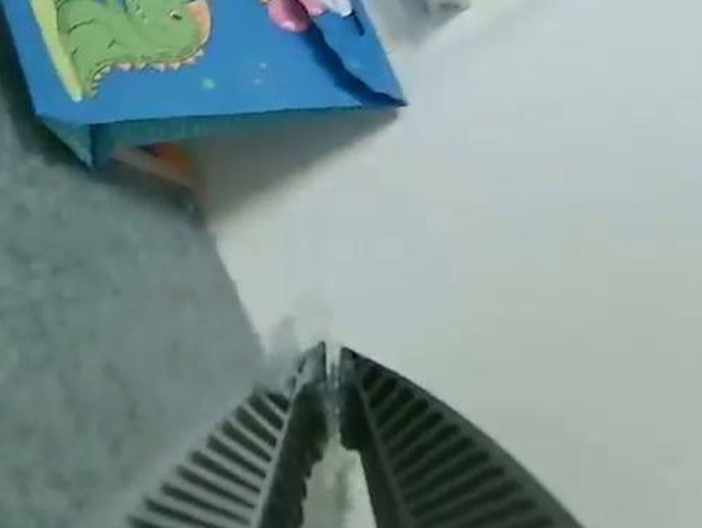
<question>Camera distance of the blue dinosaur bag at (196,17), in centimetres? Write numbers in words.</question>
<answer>forty-three centimetres</answer>
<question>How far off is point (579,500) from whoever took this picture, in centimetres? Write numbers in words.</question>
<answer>forty-five centimetres</answer>
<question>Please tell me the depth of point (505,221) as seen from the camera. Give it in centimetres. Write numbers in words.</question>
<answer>forty-seven centimetres</answer>
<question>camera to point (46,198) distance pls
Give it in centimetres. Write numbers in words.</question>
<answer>thirty-seven centimetres</answer>
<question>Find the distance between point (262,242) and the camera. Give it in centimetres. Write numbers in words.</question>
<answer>fifty centimetres</answer>
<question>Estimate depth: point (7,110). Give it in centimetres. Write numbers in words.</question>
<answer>thirty-eight centimetres</answer>
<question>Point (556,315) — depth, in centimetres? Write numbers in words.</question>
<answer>forty-six centimetres</answer>
